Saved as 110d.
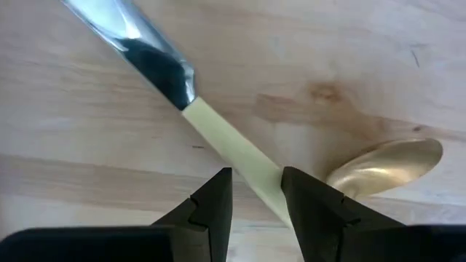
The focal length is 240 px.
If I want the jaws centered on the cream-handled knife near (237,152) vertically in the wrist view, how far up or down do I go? 0.5 inches up
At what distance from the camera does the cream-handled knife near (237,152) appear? 4.1 inches
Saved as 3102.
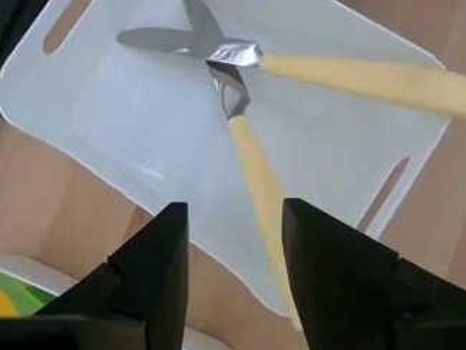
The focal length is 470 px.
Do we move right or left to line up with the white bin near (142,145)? left
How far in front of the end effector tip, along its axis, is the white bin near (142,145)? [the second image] 7.2 inches
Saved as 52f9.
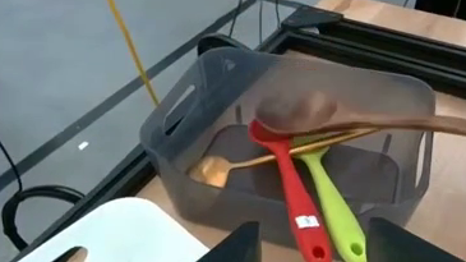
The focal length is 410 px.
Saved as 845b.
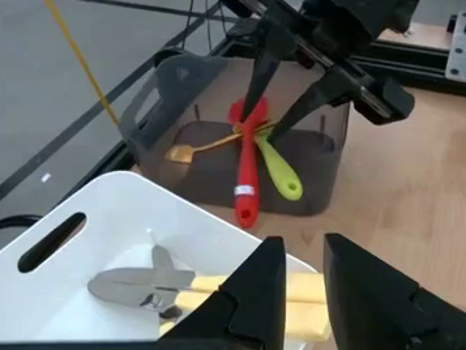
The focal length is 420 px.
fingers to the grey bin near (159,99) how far 13.5 inches
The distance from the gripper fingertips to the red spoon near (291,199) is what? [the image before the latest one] 5.7 inches
